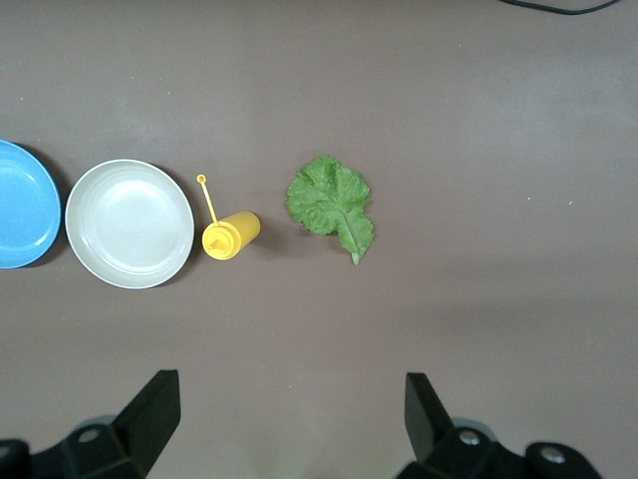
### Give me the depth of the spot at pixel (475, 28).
~0.549 metres

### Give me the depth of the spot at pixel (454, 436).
~0.106 metres

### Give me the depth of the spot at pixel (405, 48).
~0.555 metres

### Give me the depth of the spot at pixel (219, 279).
~0.620 metres

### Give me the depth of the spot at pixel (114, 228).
~0.603 metres

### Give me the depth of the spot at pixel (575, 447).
~0.657 metres

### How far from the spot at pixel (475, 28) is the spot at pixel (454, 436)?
~0.599 metres

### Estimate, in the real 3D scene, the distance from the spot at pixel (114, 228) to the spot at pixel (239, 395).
~0.343 metres

